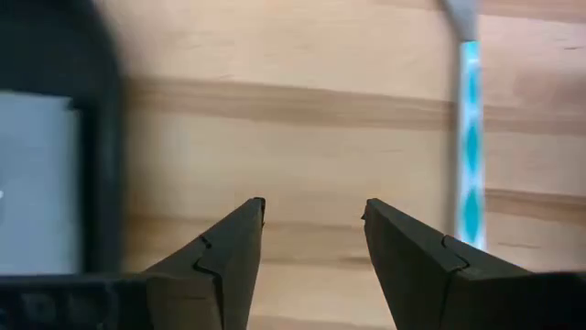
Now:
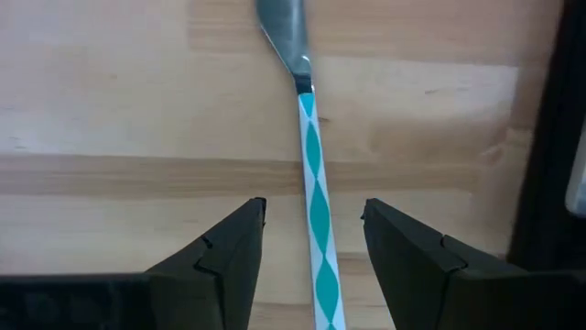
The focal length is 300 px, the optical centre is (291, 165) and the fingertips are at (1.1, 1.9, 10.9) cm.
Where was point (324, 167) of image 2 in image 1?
[482, 110]
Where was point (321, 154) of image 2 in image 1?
[481, 100]
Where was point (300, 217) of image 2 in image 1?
[447, 153]
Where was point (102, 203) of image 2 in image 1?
[278, 127]
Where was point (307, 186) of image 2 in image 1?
[461, 125]
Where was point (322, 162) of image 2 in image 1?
[481, 106]
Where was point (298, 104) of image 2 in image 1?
[461, 55]
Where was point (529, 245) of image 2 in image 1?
out of view
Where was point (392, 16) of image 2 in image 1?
out of view
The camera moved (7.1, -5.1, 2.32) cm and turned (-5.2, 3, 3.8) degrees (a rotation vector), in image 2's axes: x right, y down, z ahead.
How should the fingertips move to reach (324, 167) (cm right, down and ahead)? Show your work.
In image 1: (482, 110)
Lens distortion: small
With the camera's turn undone = (482, 110) rotated by (5.2, -3, -3.8) degrees = (460, 71)
Parallax in x = 460 - 324 = 136 px
Pixels from centre = 460 - 291 = 169 px
Depth = (focal length × move right - pixels from centre × move ahead) / parallax = (300 × 7.1 - 169 × 2.32) / 136 = (2130 - 392.08) / 136 = 1737.92 / 136 = 12.8 cm
Right of the camera = (x - centre x) × depth / focal length = (324 - 291) × 12.8 / 300 = 1.4 cm
Down from the camera = (y - centre y) × depth / focal length = (167 - 165) × 12.8 / 300 = 0.1 cm
From the fingertips = (right, down, depth) - fingertips = (1.4, 0.1, 12.8) - (1.1, 1.9, 10.9) = (0.3, -1.8, 1.9) cm
If I closed now, would that point be between the fingertips? no
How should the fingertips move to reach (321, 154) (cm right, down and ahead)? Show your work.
In image 1: (481, 100)
Lens distortion: small
With the camera's turn undone = (481, 100) rotated by (5.2, -3, -3.8) degrees = (459, 61)
Parallax in x = 459 - 321 = 138 px
Pixels from centre = 459 - 291 = 168 px
Depth = (focal length × move right - pixels from centre × move ahead) / parallax = (300 × 7.1 - 168 × 2.32) / 138 = (2130 - 389.76) / 138 = 1740.24 / 138 = 12.6 cm
Right of the camera = (x - centre x) × depth / focal length = (321 - 291) × 12.6 / 300 = 1.3 cm
Down from the camera = (y - centre y) × depth / focal length = (154 - 165) × 12.6 / 300 = -0.5 cm
From the fingertips = (right, down, depth) - fingertips = (1.3, -0.5, 12.6) - (1.1, 1.9, 10.9) = (0.2, -2.4, 1.7) cm
If I closed now, would that point be between the fingertips? no
